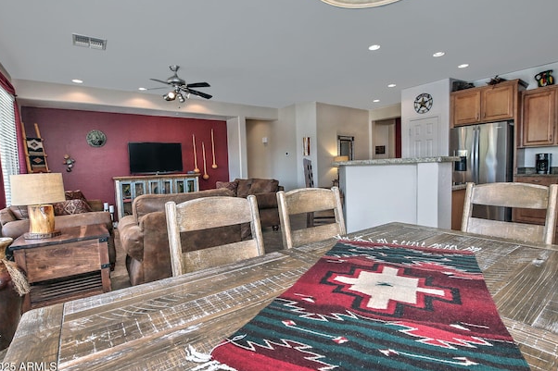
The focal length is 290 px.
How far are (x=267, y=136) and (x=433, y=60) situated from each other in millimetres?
4687

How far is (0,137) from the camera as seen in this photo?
149 inches

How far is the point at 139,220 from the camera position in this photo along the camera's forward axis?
7.76 ft

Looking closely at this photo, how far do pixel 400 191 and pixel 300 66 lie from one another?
8.36 feet

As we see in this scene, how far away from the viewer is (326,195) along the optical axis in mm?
1505

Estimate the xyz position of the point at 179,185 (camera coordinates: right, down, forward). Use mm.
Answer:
(-2231, 1, 6537)

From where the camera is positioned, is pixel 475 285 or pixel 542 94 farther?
pixel 542 94

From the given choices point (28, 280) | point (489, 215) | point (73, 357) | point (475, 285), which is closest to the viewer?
point (73, 357)

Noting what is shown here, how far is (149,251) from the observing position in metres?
2.29

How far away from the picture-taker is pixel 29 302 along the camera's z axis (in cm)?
207

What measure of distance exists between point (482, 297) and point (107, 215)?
3323 mm

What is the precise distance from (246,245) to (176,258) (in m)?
0.28

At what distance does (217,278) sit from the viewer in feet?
2.90

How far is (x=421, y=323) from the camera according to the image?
0.60m

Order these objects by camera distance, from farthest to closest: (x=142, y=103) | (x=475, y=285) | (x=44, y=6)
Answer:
(x=142, y=103), (x=44, y=6), (x=475, y=285)

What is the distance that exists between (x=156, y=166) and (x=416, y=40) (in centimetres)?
550

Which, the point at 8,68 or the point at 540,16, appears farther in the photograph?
the point at 8,68

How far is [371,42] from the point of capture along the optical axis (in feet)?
11.3

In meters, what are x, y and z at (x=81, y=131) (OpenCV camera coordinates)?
(-3.91, -1.06, 5.82)

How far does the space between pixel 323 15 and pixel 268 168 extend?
5.40 m

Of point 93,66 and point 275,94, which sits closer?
point 93,66

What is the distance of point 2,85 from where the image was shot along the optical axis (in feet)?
12.9

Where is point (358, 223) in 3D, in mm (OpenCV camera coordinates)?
(879, 421, 3179)
